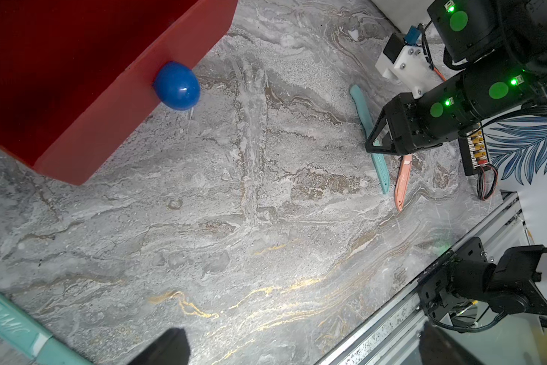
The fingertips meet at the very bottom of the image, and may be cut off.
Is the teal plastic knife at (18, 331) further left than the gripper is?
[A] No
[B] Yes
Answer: [B] Yes
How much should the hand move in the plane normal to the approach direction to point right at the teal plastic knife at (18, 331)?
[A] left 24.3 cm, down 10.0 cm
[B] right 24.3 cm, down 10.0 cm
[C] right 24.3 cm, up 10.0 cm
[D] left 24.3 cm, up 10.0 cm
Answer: [A] left 24.3 cm, down 10.0 cm
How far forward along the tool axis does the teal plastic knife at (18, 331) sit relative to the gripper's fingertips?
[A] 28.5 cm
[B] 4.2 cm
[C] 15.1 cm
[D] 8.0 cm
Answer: [D] 8.0 cm
